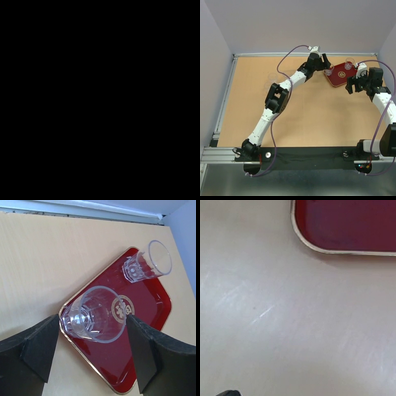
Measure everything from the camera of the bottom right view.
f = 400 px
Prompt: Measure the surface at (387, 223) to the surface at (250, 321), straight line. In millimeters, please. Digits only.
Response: 124

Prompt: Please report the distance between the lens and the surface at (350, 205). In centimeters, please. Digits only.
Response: 30.6

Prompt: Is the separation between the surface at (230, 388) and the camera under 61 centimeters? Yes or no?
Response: Yes

